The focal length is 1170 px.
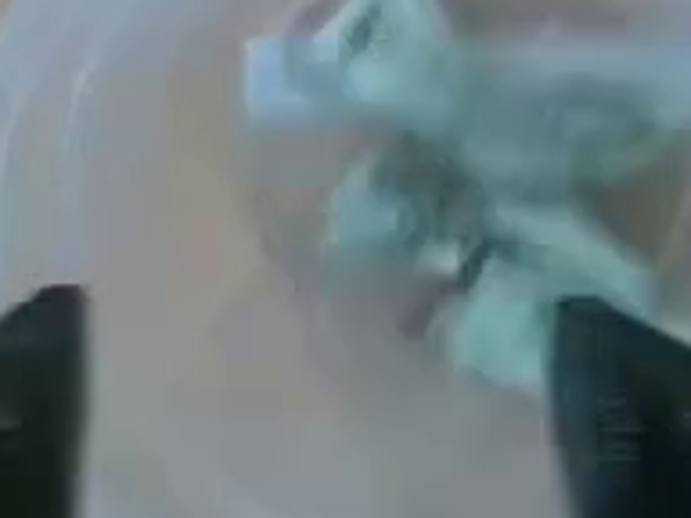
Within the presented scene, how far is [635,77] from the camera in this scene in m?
0.17

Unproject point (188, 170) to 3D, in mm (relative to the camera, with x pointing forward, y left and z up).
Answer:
(191, 26, 15)

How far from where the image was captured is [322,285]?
0.19 meters

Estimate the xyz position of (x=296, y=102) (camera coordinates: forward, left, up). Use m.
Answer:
(0.180, 0.008, 0.024)

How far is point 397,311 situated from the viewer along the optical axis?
0.19 meters

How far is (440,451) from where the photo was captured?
19.8cm

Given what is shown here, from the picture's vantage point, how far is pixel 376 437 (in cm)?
20.0

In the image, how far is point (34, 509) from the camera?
86mm

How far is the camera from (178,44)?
182 mm

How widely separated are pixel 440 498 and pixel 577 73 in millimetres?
76

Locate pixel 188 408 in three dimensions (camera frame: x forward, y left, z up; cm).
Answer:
(20.4, 2.8, -2.6)

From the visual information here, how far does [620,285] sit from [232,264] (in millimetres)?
63

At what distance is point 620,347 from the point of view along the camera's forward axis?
0.10 meters

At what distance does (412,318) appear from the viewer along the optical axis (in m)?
0.19

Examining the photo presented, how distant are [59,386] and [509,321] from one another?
0.318 feet
